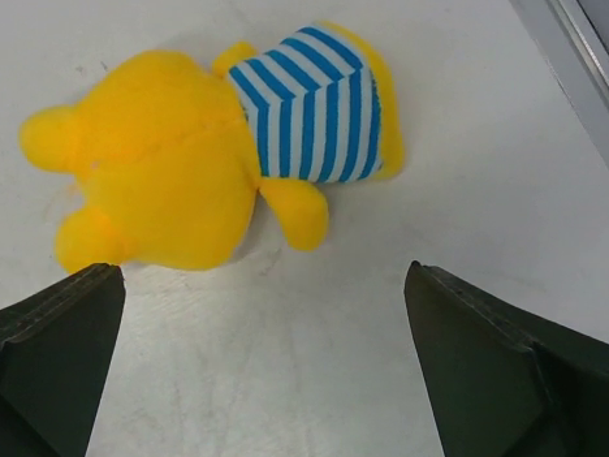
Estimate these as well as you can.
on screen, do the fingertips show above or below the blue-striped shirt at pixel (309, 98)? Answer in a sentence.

In the picture, the fingertips are below the blue-striped shirt at pixel (309, 98).

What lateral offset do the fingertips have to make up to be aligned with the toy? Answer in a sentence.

To be in line with the toy, the fingertips should slide 4.2 cm to the left.

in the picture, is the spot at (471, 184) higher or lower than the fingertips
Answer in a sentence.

The spot at (471, 184) is higher in the picture.

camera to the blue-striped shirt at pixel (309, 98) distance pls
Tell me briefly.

The blue-striped shirt is at a depth of 25.2 cm.

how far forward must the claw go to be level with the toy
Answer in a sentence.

The along-axis distance from the fingertips to the toy works out to 10.2 cm.

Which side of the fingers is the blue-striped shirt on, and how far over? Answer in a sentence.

Lining my fingers up with the blue-striped shirt takes a sideways move of 2.5 cm to the right.

